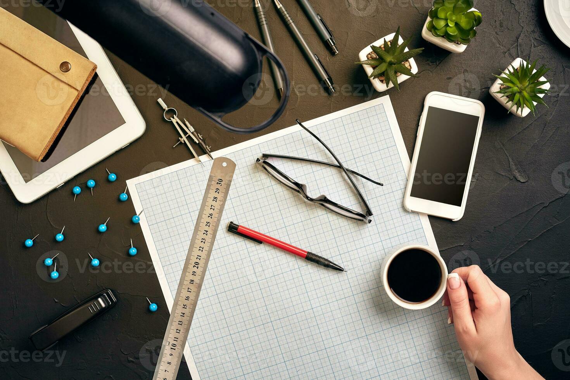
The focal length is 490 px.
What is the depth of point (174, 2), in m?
0.369
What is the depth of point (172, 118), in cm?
55.8
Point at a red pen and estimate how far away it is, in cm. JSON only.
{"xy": [281, 244], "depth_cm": 55.4}
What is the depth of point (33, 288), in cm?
56.9
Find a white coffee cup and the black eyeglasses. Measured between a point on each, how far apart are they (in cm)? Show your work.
White coffee cup: pixel (398, 299), depth: about 51.6 cm
Black eyeglasses: pixel (320, 198), depth: about 54.9 cm
Offset across the image: about 13.2 cm
Depth offset = 54.9 - 51.6 = 3.3 cm
Straight-line distance = sqrt(offset across the image^2 + depth offset^2) = sqrt(13.2^2 + 3.3^2) = 13.6 cm
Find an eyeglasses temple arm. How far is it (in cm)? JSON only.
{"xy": [320, 162], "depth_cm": 55.8}
